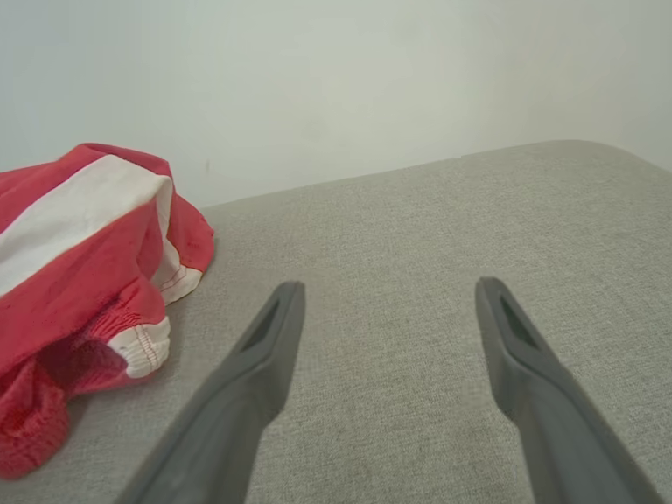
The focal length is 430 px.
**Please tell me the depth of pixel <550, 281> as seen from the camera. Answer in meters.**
Pixel <550, 281> sits about 0.247 m away.

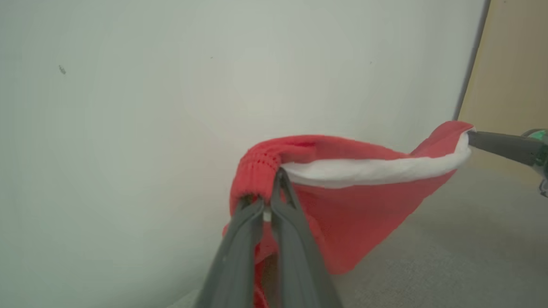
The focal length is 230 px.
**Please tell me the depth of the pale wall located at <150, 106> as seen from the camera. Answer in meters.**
The pale wall located at <150, 106> sits about 0.296 m away.

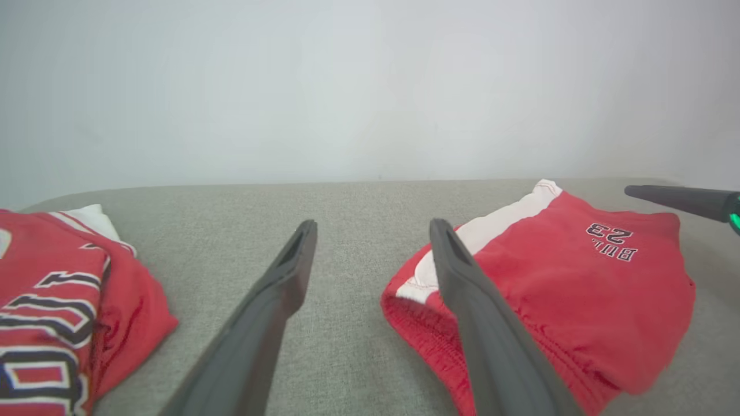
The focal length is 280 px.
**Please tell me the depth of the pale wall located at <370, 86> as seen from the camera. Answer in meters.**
The pale wall located at <370, 86> sits about 0.471 m away.

